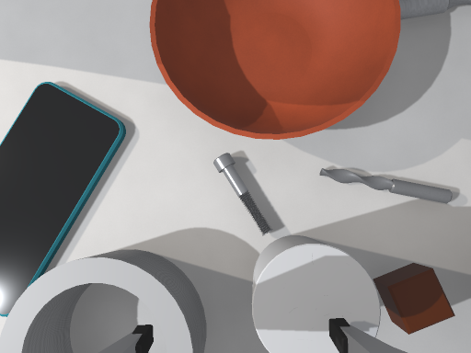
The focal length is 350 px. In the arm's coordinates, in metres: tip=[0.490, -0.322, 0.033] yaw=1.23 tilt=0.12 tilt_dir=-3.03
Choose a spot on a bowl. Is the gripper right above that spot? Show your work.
Bowl: pixel (274, 60)
Spot straight below the gripper: (246, 289)
Error right in the picture ≈ 0.024 m
Error up in the picture ≈ 0.150 m
Picture right, in the arm's axes = (cos(yaw), sin(yaw)) = (cos(1.23), sin(1.23)) = (0.334, 0.942)
Picture up, in the arm's axes = (-sin(yaw), cos(yaw)) = (-0.942, 0.334)
Move = error right × picture right + error up × picture up = 0.024 × (0.334, 0.942) + 0.150 × (-0.942, 0.334) = (-0.133, 0.073) m
Goal = tip + move = (0.490, -0.322) + (-0.133, 0.073) = (0.357, -0.249) m
Distance to move = √((-0.133)² + 0.073²) = 0.152 m
Lined up (within 0.02 m)? 0.152 ≥ 0.02, so no
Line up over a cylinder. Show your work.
Cylinder: pixel (310, 295)
Spot straight below the gripper: (246, 289)
Error right in the picture ≈ 0.030 m
Error up in the picture ≈ 0.012 m
Picture right, in the arm's axes = (cos(yaw), sin(yaw)) = (cos(1.23), sin(1.23)) = (0.334, 0.942)
Picture up, in the arm's axes = (-sin(yaw), cos(yaw)) = (-0.942, 0.334)
Move = error right × picture right + error up × picture up = 0.030 × (0.334, 0.942) + 0.012 × (-0.942, 0.334) = (-0.001, 0.032) m
Goal = tip + move = (0.490, -0.322) + (-0.001, 0.032) = (0.489, -0.290) m
Distance to move = √((-0.001)² + 0.032²) = 0.032 m
Lined up already (within 0.02 m)? 0.032 ≥ 0.02, so no
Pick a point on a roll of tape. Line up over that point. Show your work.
Roll of tape: pixel (128, 270)
Spot straight below the gripper: (246, 289)
Error right in the picture ≈ -0.060 m
Error up in the picture ≈ 0.021 m
Picture right, in the arm's axes = (cos(yaw), sin(yaw)) = (cos(1.23), sin(1.23)) = (0.334, 0.942)
Picture up, in the arm's axes = (-sin(yaw), cos(yaw)) = (-0.942, 0.334)
Move = error right × picture right + error up × picture up = -0.060 × (0.334, 0.942) + 0.021 × (-0.942, 0.334) = (-0.040, -0.050) m
Goal = tip + move = (0.490, -0.322) + (-0.040, -0.050) = (0.450, -0.372) m
Distance to move = √((-0.040)² + (-0.050)²) = 0.064 m
Lined up already (within 0.02 m)? 0.064 ≥ 0.02, so no
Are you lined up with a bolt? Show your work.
Bolt: pixel (241, 189)
Spot straight below the gripper: (246, 289)
Error right in the picture ≈ -0.001 m
Error up in the picture ≈ 0.063 m
Picture right, in the arm's axes = (cos(yaw), sin(yaw)) = (cos(1.23), sin(1.23)) = (0.334, 0.942)
Picture up, in the arm's axes = (-sin(yaw), cos(yaw)) = (-0.942, 0.334)
Move = error right × picture right + error up × picture up = -0.001 × (0.334, 0.942) + 0.063 × (-0.942, 0.334) = (-0.060, 0.020) m
Goal = tip + move = (0.490, -0.322) + (-0.060, 0.020) = (0.430, -0.302) m
Distance to move = √((-0.060)² + 0.020²) = 0.063 m
Lined up (within 0.02 m)? 0.063 ≥ 0.02, so no
